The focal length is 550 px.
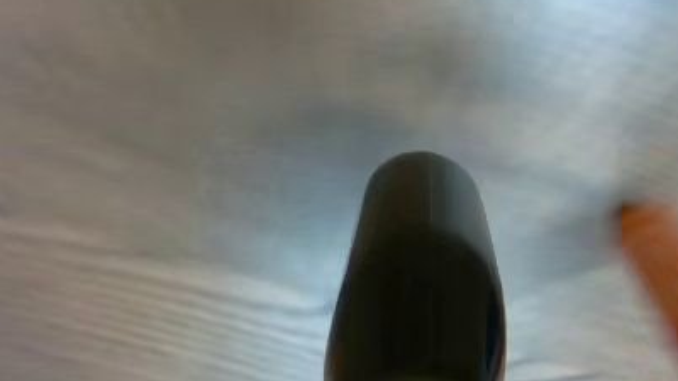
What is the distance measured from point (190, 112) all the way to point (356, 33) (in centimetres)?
7.6

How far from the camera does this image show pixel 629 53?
0.634 feet

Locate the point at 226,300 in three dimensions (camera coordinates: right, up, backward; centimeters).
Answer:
(-5.3, -5.3, -27.0)

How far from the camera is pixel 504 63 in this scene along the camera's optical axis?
0.666ft

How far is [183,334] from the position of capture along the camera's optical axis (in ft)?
0.93

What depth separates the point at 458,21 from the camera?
0.20m

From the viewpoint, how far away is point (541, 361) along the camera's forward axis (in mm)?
254

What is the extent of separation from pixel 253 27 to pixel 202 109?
0.04 m

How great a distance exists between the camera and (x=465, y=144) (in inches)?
8.59

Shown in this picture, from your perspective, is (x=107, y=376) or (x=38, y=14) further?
(x=107, y=376)

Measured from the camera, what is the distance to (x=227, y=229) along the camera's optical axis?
0.832ft

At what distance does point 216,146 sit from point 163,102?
0.03m

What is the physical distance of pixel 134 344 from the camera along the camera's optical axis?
0.956ft

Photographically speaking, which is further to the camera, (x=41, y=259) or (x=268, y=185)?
(x=41, y=259)

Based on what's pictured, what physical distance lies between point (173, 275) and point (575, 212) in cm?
18.5

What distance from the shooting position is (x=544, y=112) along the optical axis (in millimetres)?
207

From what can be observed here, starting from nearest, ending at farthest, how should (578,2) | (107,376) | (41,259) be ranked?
(578,2) < (41,259) < (107,376)

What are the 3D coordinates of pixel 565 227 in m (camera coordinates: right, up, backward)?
(0.096, -0.016, -0.224)

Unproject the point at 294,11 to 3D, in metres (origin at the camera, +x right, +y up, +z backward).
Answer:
(-0.016, 0.065, -0.210)

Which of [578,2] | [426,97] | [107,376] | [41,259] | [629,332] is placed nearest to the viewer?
[578,2]

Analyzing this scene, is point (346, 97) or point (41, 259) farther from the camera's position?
point (41, 259)

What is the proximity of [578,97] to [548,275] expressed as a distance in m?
0.08
